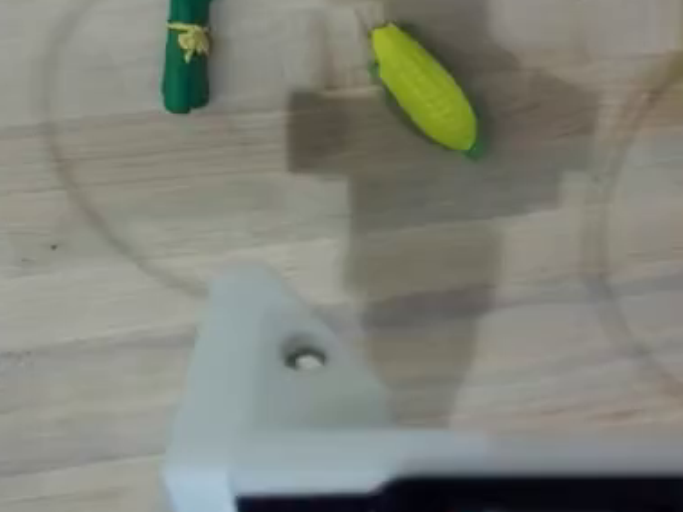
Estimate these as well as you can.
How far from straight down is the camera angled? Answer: 13°
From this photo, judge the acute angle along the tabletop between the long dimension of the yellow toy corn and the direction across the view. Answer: 44°
